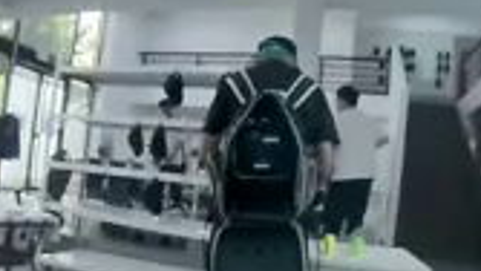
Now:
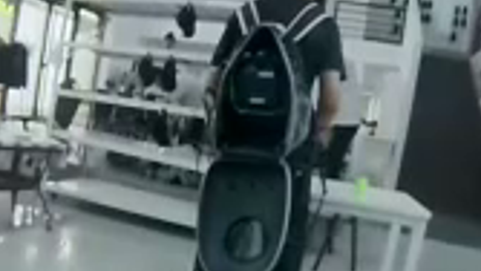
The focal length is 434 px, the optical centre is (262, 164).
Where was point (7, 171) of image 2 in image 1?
[0, 246]
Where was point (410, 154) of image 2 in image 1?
[406, 204]
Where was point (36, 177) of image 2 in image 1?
[29, 250]
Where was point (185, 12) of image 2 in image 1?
[173, 80]
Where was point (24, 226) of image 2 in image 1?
out of view
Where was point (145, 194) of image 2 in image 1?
[140, 264]
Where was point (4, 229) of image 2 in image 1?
out of view
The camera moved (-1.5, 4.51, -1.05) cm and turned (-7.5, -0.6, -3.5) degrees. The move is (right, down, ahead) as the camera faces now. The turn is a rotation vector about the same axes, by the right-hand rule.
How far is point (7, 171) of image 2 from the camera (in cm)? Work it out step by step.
Same point in image 1: (0, 246)
Lens distortion: too large to triangulate
Depth ≈ 291.2 cm
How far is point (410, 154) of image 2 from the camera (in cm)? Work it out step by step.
Same point in image 1: (406, 204)
Lens distortion: small
Without the rotation = (406, 204) rotated by (7.5, 0.6, 3.5) degrees = (409, 156)
Disparity in y = 156 - 154 = 2 px, too small to triangulate
Depth ≈ 527.9 cm
